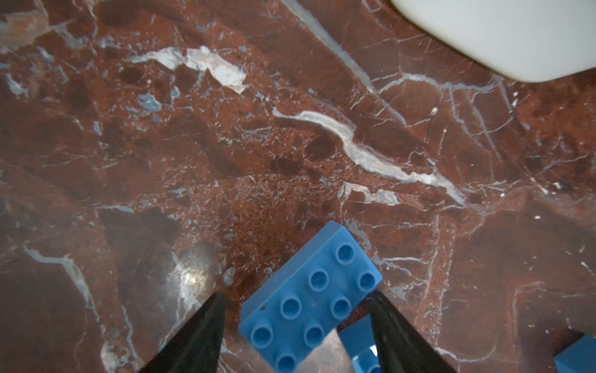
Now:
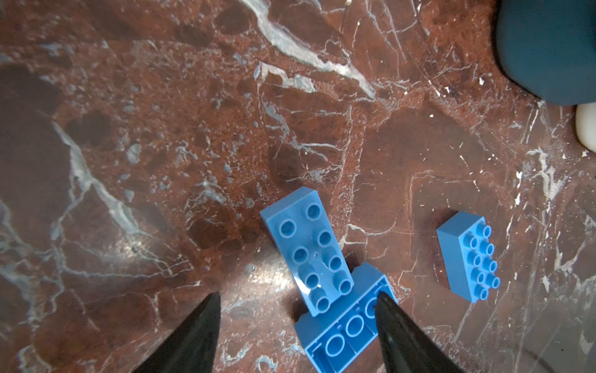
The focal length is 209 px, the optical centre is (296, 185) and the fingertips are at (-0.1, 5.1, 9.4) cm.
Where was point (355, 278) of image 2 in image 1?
out of view
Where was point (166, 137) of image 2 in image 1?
[256, 259]
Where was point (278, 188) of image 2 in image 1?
[357, 307]
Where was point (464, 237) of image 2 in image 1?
out of view
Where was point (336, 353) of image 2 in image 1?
out of view
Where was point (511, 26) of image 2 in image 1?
out of view
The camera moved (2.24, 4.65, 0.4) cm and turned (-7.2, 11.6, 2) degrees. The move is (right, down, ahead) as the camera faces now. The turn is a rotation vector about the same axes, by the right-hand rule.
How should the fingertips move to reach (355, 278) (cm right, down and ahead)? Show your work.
Same point in image 1: out of view, so can't triangulate
Estimated depth: about 13.9 cm
Right of the camera: about 3.9 cm
Down from the camera: about 5.8 cm
Offset = (right, down, depth) - fingertips = (3.9, 5.8, 13.9) - (-0.1, 5.1, 9.4) = (4.0, 0.7, 4.5) cm
Between the fingers? no
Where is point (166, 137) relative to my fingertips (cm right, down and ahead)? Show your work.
Same point in image 1: (256, 259)
Lens distortion: small
Without the rotation = (256, 259) rotated by (7.2, -11.6, -2) degrees = (214, 236)
Disparity in y = 236 - 137 = 99 px
Pixels from centre = 236 - 185 = 51 px
Depth = (focal length * move down - pixels from centre * move ahead) / disparity = (209 * 4.65 - 51 * 0.4) / 99 = (971.85 - 20.4) / 99 = 951.45 / 99 = 9.6 cm
Right of the camera = (x - centre x) * depth / focal length = (166 - 296) * 9.6 / 209 = -6.0 cm
Down from the camera = (y - centre y) * depth / focal length = (137 - 185) * 9.6 / 209 = -2.2 cm
Offset = (right, down, depth) - fingertips = (-6.0, -2.2, 9.6) - (-0.1, 5.1, 9.4) = (-5.9, -7.3, 0.2) cm
Between the fingers? no
